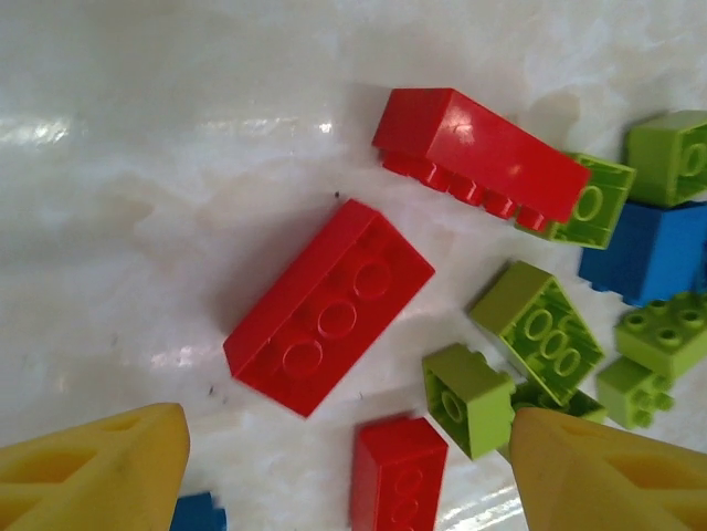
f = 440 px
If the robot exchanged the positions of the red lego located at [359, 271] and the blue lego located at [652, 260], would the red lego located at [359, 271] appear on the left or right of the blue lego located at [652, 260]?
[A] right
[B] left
[A]
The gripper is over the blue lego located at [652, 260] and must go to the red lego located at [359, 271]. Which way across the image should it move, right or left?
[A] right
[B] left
[B]
